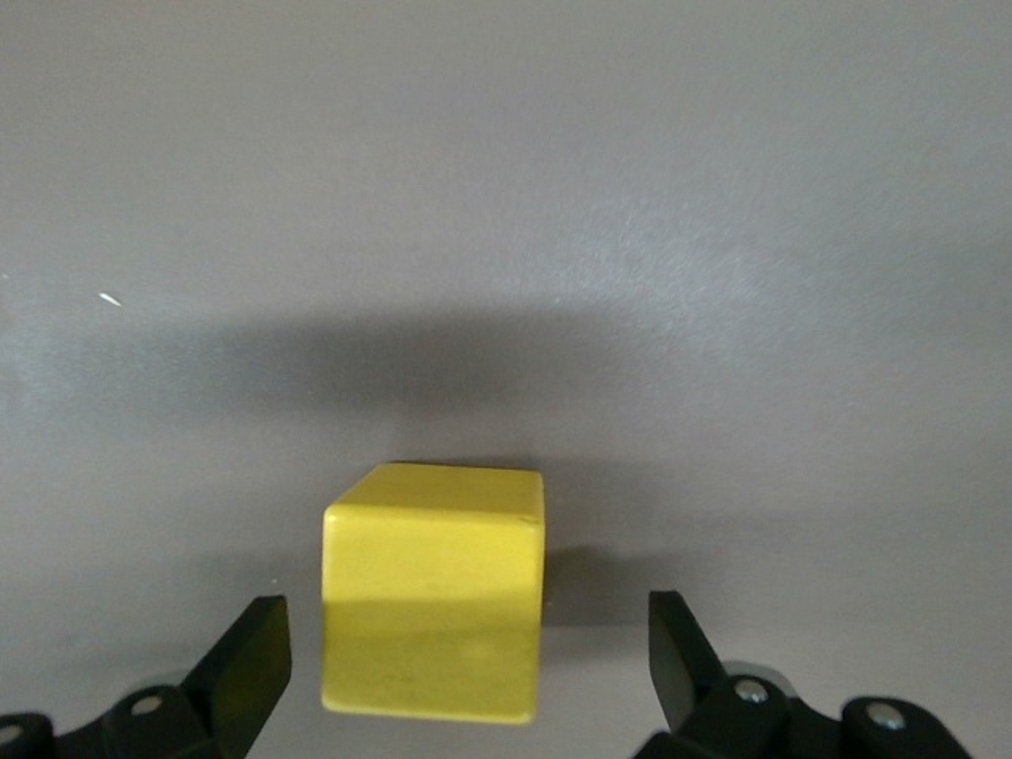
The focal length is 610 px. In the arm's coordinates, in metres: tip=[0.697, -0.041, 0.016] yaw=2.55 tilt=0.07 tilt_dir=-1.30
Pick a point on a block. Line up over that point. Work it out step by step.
Block: at (435, 607)
Spot straight below the gripper: (469, 604)
Offset right in the picture: about -0.005 m
Offset up in the picture: about 0.010 m
Picture right, in the arm's axes = (cos(yaw), sin(yaw)) = (cos(2.55), sin(2.55)) = (-0.830, 0.558)
Picture up, in the arm's axes = (-sin(yaw), cos(yaw)) = (-0.558, -0.830)
Move = offset right * picture right + offset up * picture up = -0.005 * (-0.830, 0.558) + 0.010 * (-0.558, -0.830) = (-0.001, -0.011) m
Target = tip + move = (0.697, -0.041) + (-0.001, -0.011) = (0.696, -0.052) m
Distance to move = sqrt((-0.001)^2 + (-0.011)^2) = 0.011 m
Lined up before the move (within 0.02 m)? 0.011 < 0.02, so yes
